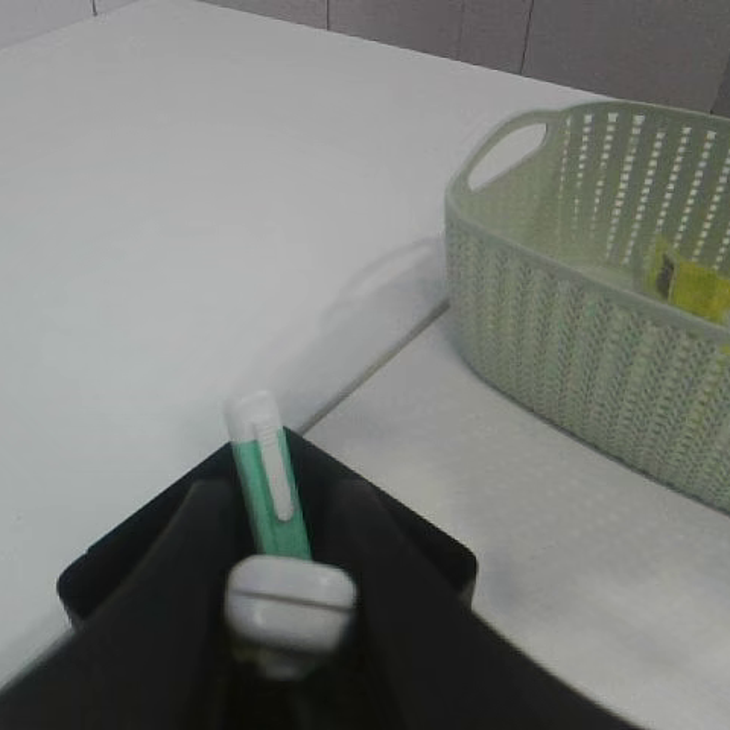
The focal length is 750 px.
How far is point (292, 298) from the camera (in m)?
0.424
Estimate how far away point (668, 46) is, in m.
1.378
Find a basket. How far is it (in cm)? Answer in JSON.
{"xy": [642, 379], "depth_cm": 27.7}
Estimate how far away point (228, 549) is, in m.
0.096
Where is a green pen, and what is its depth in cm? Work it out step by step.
Position in the image: (257, 437)
Endpoints: (242, 484), (292, 473)
Apparent size = sqrt((292 - 242)**2 + (484 - 473)**2) = 51 px
Real size ~ 1.4 cm
Depth = focal length * real size / apparent size = 750 * 1.4 / 51 = 20.6 cm
